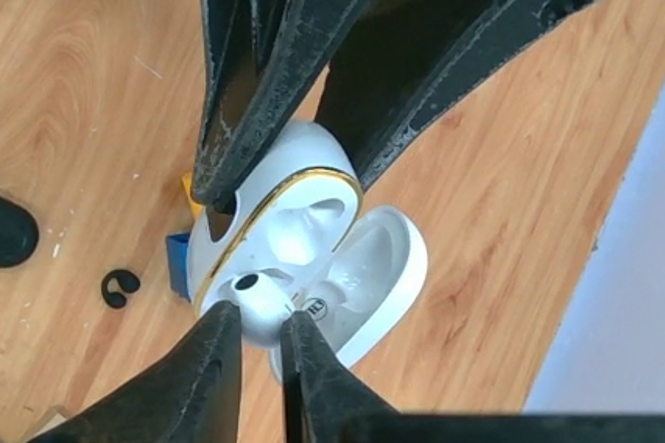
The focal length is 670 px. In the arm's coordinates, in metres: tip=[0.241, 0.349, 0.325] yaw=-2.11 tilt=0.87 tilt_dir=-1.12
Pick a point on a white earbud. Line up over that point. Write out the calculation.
White earbud: at (262, 301)
Spot straight below the gripper: (259, 320)
Gap right in the image ~ 0.001 m
Gap up in the image ~ 0.004 m
Image right, in the arm's axes = (cos(yaw), sin(yaw)) = (cos(-2.11), sin(-2.11)) = (-0.513, -0.858)
Image up, in the arm's axes = (-sin(yaw), cos(yaw)) = (0.858, -0.513)
Move = gap right * image right + gap up * image up = 0.001 * (-0.513, -0.858) + 0.004 * (0.858, -0.513) = (0.003, -0.003) m
Goal = tip + move = (0.241, 0.349) + (0.003, -0.003) = (0.244, 0.346) m
Distance to move = sqrt(0.003**2 + (-0.003)**2) = 0.004 m
Lined up before moving (within 0.02 m)? 0.004 < 0.02, so yes
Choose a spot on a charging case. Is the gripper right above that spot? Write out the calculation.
Charging case: at (335, 258)
Spot straight below the gripper: (259, 320)
Gap right in the image ~ 0.017 m
Gap up in the image ~ 0.012 m
Image right, in the arm's axes = (cos(yaw), sin(yaw)) = (cos(-2.11), sin(-2.11)) = (-0.513, -0.858)
Image up, in the arm's axes = (-sin(yaw), cos(yaw)) = (0.858, -0.513)
Move = gap right * image right + gap up * image up = 0.017 * (-0.513, -0.858) + 0.012 * (0.858, -0.513) = (0.002, -0.021) m
Goal = tip + move = (0.241, 0.349) + (0.002, -0.021) = (0.243, 0.328) m
Distance to move = sqrt(0.002**2 + (-0.021)**2) = 0.021 m
Lined up (within 0.02 m)? 0.021 >= 0.02, so no
